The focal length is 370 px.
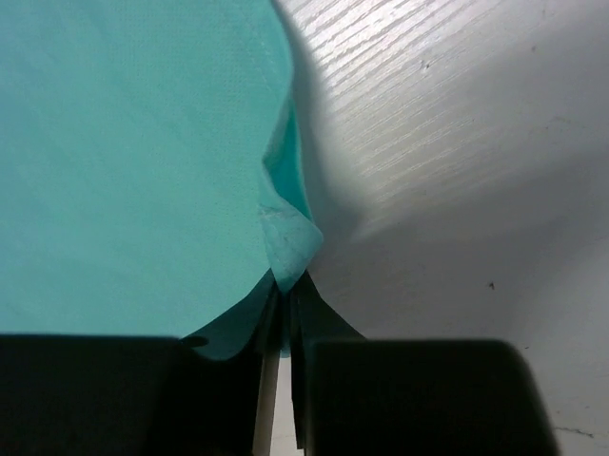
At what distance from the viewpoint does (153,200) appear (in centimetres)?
16.2

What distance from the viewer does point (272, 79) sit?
0.400 feet

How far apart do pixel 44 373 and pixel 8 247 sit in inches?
9.35

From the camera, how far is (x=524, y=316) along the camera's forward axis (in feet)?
0.41

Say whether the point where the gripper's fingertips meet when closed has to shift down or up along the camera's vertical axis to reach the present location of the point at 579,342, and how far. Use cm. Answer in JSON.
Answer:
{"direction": "down", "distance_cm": 1.9}

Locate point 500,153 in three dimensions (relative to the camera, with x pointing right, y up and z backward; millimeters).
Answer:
(57, 24, -108)

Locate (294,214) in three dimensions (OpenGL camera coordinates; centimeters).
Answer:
(-0.4, 0.7, -13.2)

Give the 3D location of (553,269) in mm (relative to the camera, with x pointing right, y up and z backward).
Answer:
(78, -11, -115)

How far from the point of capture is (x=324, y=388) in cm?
3.1

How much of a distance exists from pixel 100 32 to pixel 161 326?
0.448 ft

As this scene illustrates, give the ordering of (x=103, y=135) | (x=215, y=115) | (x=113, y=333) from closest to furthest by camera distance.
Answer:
(x=215, y=115)
(x=103, y=135)
(x=113, y=333)

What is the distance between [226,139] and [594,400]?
6.26 inches

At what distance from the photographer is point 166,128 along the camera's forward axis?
145mm

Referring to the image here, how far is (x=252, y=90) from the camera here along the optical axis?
0.13 meters

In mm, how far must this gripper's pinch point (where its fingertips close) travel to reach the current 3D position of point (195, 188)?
52

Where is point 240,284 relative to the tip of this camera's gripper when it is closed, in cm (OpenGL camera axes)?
(-2.2, -0.6, -1.5)

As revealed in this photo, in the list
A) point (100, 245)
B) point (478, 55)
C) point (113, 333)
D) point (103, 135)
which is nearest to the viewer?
point (478, 55)

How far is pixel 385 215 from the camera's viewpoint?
0.13 meters

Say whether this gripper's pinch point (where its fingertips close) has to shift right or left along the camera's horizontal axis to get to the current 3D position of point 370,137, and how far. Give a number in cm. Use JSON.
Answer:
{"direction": "right", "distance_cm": 2.7}

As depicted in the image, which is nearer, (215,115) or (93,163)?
(215,115)

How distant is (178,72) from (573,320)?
15.9 cm

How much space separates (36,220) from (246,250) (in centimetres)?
12.6

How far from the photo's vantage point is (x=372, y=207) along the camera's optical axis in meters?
0.13

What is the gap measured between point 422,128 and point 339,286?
6.6cm

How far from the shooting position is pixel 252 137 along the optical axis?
0.438 feet

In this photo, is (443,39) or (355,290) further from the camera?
(355,290)

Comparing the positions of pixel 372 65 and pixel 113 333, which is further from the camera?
pixel 113 333
